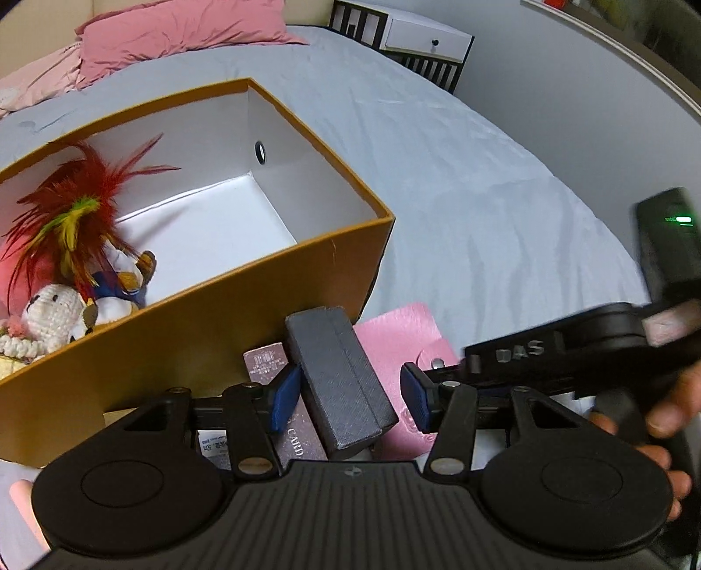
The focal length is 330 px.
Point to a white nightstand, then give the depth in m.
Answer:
(420,39), 0.942 m

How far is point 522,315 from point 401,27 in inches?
44.46

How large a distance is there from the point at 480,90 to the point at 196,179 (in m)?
1.405

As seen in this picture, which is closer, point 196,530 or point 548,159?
point 196,530

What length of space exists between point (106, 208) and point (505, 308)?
36.6cm

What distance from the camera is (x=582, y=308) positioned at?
0.326 m

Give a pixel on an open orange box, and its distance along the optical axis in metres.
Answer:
(218,324), 0.145 metres

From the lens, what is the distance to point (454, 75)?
118.3 cm

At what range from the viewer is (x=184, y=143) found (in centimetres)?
25.8

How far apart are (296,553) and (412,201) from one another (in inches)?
14.64

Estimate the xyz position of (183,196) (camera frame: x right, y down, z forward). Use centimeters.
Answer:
(-17.9, -10.3, 30.4)

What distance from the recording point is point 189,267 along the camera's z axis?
0.260 meters

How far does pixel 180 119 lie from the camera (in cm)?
23.5

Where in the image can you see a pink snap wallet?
(394, 337)

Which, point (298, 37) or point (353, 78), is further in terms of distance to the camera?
point (298, 37)

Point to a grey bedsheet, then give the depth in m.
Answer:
[482,197], 0.412 m

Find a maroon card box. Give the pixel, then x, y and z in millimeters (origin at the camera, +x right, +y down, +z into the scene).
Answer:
(267, 364), at (-47, 39, 174)

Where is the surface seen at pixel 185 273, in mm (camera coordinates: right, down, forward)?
(-143, -17, 256)

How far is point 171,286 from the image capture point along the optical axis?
0.809 ft

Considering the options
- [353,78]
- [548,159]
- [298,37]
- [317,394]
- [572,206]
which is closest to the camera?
[317,394]

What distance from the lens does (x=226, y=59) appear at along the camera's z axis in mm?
607

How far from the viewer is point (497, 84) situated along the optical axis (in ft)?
3.665

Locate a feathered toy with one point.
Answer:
[74,210]
